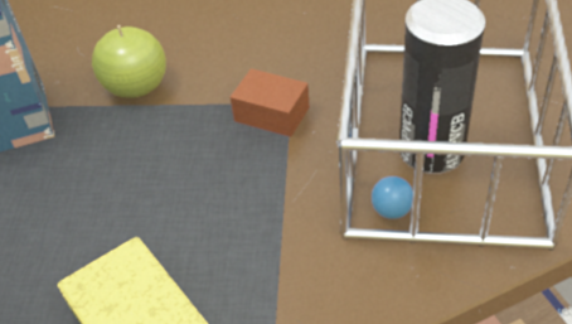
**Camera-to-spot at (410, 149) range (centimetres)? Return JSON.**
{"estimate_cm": 45.3}

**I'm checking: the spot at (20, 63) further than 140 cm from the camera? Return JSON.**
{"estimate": false}

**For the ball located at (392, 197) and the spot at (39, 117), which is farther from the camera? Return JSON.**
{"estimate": "spot at (39, 117)"}

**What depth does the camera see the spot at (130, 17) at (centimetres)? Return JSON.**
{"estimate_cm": 73.9}

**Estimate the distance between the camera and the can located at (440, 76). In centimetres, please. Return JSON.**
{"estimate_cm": 49.2}

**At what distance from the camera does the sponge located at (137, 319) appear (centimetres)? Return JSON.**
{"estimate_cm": 46.4}

